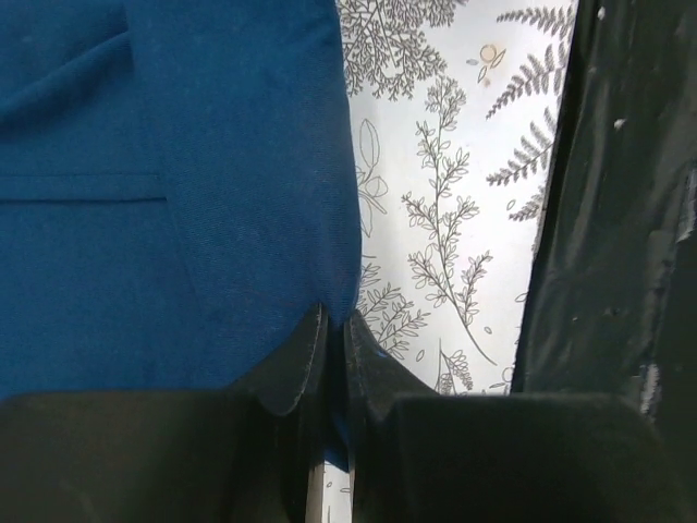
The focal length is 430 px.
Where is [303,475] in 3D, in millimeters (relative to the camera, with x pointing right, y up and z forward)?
(-7, -39, 78)

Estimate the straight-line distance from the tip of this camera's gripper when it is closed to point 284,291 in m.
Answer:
0.02

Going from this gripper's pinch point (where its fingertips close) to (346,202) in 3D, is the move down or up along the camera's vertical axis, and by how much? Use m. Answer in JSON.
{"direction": "up", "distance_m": 0.040}

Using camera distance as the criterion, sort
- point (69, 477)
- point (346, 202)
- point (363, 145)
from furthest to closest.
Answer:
point (363, 145) > point (346, 202) > point (69, 477)

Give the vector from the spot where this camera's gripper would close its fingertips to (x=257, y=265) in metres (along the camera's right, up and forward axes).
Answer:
(-0.029, 0.018, 0.008)

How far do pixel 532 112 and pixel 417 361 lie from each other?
0.12 meters

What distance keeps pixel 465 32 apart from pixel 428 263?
10.3cm

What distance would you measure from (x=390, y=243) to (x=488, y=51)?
9.6 cm

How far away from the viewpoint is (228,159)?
0.16m

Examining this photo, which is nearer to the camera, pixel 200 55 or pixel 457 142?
pixel 200 55

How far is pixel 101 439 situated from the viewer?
3.1 cm

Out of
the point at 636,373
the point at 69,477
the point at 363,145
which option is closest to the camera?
the point at 69,477

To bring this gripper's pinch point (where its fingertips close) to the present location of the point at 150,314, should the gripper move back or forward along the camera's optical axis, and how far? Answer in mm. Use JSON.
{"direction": "forward", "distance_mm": 20}

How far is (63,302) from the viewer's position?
166 millimetres

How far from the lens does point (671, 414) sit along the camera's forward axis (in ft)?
0.69

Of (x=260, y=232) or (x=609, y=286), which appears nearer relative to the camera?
(x=260, y=232)

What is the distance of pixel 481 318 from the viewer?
195mm

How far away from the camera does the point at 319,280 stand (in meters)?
0.15

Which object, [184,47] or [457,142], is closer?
[184,47]

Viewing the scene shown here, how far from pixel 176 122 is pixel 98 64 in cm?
3.6

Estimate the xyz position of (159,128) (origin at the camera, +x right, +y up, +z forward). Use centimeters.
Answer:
(-6.8, 5.2, 15.9)

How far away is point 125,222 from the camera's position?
16.6 cm

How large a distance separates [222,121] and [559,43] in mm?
155

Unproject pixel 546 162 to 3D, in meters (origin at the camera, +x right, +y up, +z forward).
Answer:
(0.095, 0.047, 0.195)

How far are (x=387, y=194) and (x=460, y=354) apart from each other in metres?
0.08

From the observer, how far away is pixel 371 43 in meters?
0.18

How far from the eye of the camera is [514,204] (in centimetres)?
19.4
